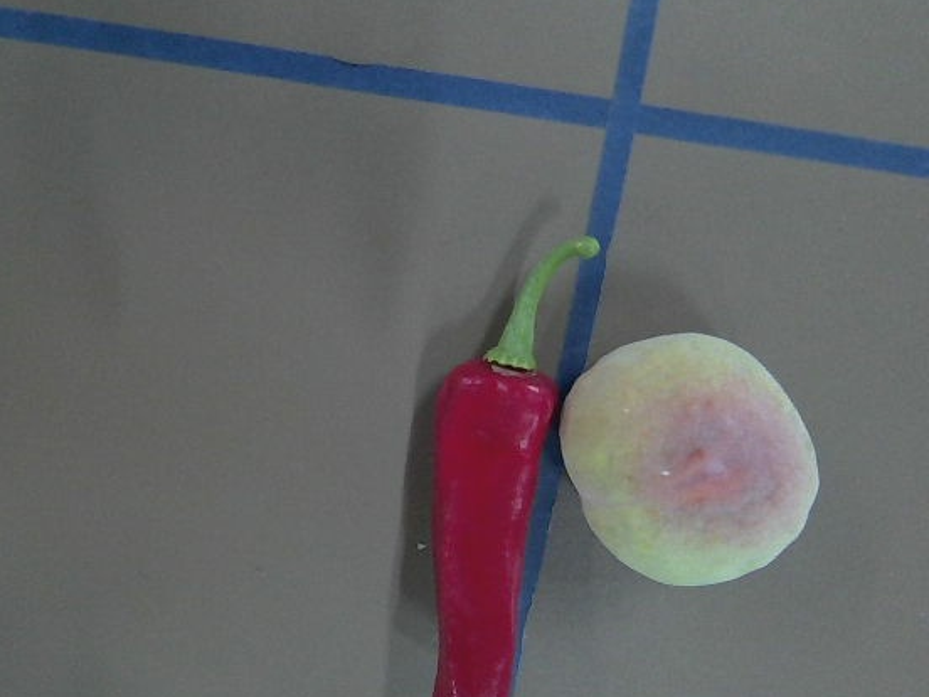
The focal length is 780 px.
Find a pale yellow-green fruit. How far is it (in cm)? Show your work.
Pixel: (687, 446)
Edge pixels: (644, 340), (737, 576)
Apparent size = √((737 − 644)² + (576 − 340)²) = 254 px
Real size ≈ 7.8 cm
Distance = focal length × real size / apparent size = 780 × 7.8 / 254 = 24.0 cm
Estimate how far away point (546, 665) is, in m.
0.31
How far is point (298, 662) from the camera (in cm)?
31.6
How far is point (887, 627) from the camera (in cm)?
30.6
